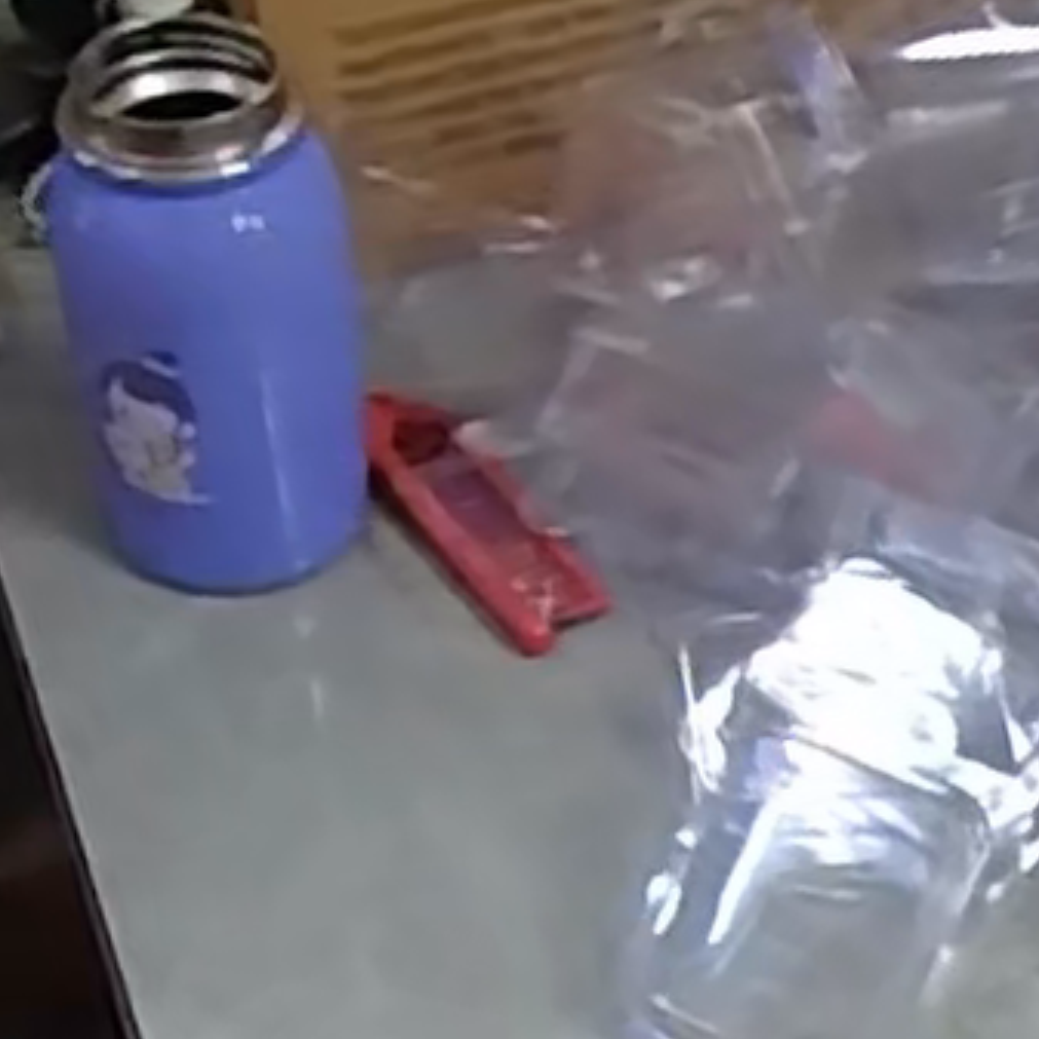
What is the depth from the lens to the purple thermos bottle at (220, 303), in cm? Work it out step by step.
Opposite edges: (145, 21), (283, 589)
Actual size parallel to the image plane ≈ 15.2 cm
Apparent size = √((283 − 145)² + (589 − 21)²) = 585 px
Focal length ≈ 2060 px
Distance = focal length × actual size ÷ apparent size = 2060 × 15.2 ÷ 585 = 53.5 cm
